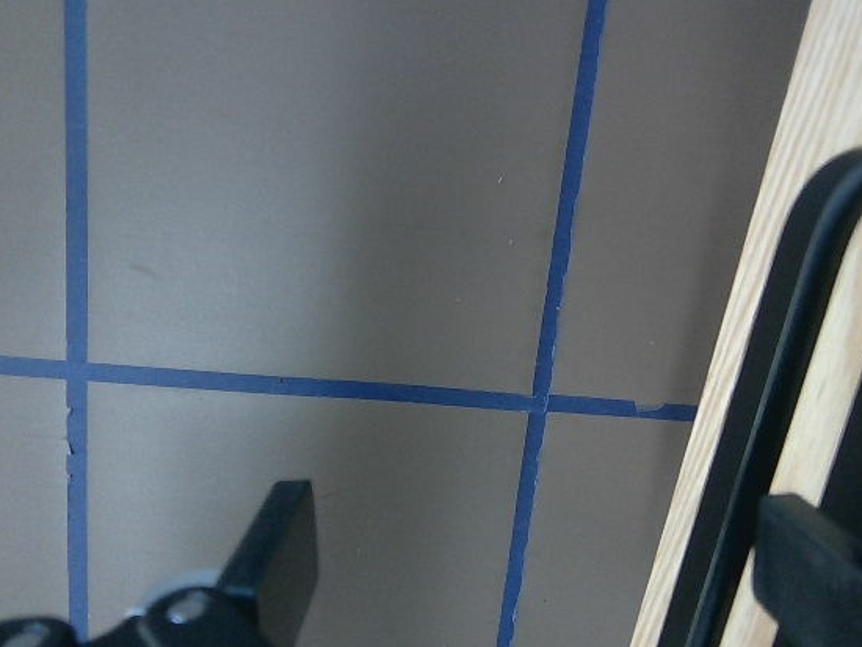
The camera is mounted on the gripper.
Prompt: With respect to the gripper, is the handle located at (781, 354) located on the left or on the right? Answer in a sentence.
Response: The lateral correction needed for the handle located at (781, 354) is to the right.

